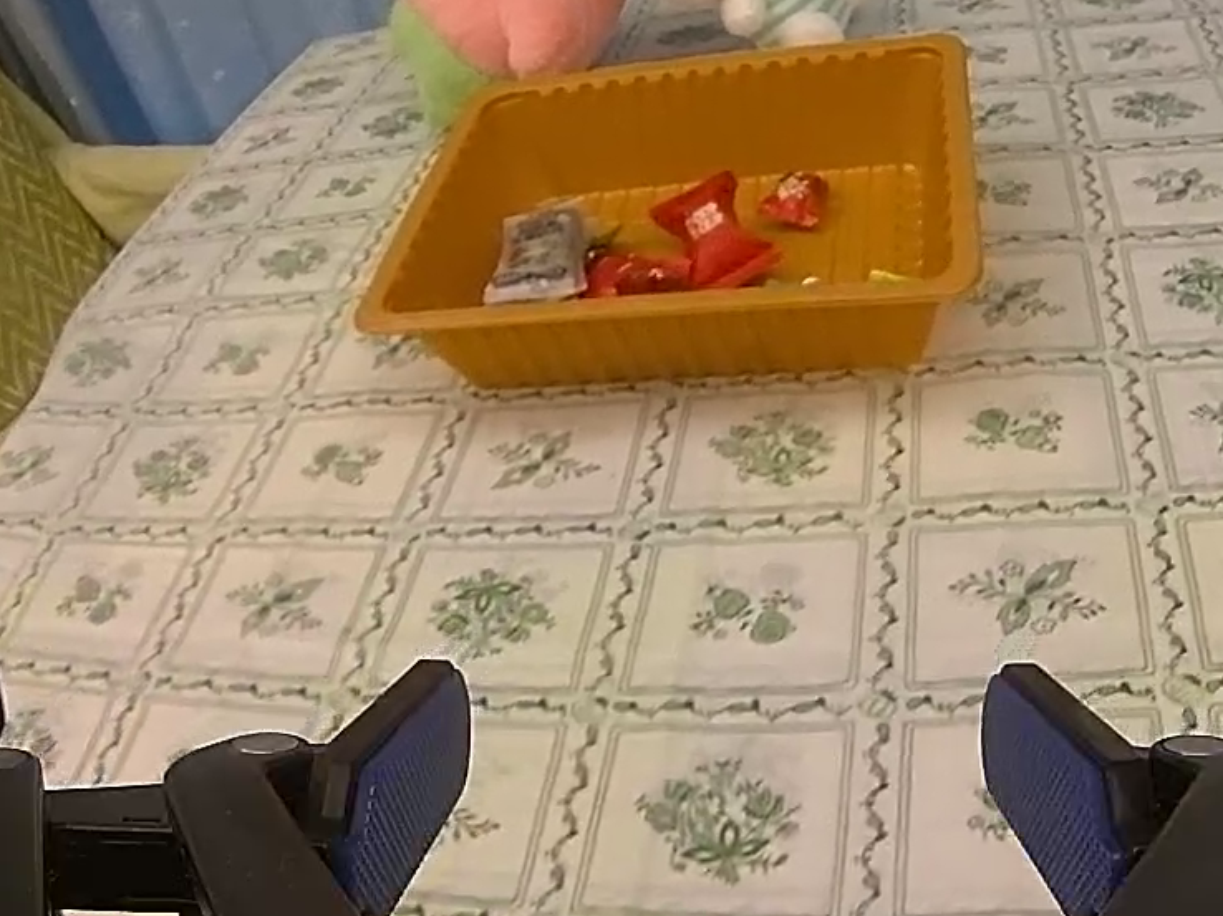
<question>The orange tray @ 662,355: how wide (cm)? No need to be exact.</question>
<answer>27</answer>
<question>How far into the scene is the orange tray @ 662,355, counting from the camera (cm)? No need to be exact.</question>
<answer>54</answer>
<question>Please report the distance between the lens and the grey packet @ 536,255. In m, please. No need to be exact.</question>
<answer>0.56</answer>
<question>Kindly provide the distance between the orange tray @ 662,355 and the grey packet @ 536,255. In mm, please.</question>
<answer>80</answer>
